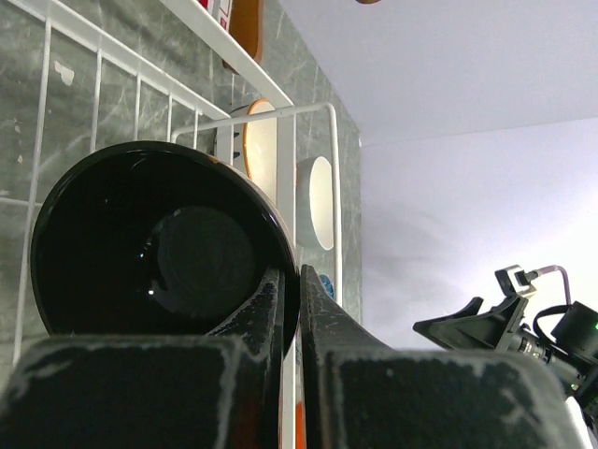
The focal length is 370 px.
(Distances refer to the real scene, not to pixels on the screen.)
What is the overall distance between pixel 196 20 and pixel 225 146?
0.116m

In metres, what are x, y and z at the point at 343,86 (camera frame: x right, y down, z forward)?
(0.093, -0.289, 0.750)

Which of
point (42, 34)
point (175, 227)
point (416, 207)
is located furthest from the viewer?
point (416, 207)

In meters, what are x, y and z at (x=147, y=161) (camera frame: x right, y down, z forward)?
(-0.061, -0.027, 0.148)

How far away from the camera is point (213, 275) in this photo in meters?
0.187

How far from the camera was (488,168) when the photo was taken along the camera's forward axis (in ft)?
2.900

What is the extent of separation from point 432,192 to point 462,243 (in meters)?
0.148

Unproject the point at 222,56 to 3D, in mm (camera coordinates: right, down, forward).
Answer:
(-41, -93, 200)

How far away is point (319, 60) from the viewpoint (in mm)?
665

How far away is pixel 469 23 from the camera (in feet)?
1.813

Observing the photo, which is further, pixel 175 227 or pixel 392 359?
pixel 175 227

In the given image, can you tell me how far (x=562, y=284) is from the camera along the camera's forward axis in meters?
0.790

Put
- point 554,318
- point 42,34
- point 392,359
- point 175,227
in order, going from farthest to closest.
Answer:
point 554,318 → point 42,34 → point 175,227 → point 392,359

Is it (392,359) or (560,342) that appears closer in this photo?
(392,359)

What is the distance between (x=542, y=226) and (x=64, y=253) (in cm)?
93.4

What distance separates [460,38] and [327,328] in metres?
0.655

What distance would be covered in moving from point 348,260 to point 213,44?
25.77 inches

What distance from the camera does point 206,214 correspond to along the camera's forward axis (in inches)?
7.16

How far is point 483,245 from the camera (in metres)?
0.862

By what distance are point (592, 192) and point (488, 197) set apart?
20.6 cm

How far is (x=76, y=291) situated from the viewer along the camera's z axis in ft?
0.516

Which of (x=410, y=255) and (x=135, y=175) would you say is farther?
(x=410, y=255)

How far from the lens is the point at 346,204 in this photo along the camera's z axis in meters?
0.808
